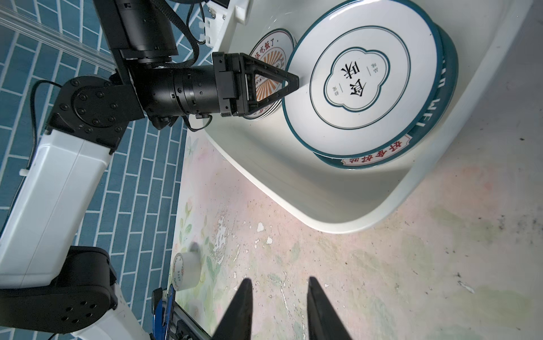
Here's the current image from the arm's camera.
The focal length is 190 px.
**Question:** Checking: how far is the spot at (68, 160) from my camera right now?
A: 8in B: 14in
**Answer:** A

**Question:** Checking: how far is the spot at (391, 220) from my camera right now?
A: 9in B: 6in
**Answer:** A

**Question:** Checking: how far is the spot at (445, 208) from my camera right now?
A: 4in B: 8in
**Answer:** B

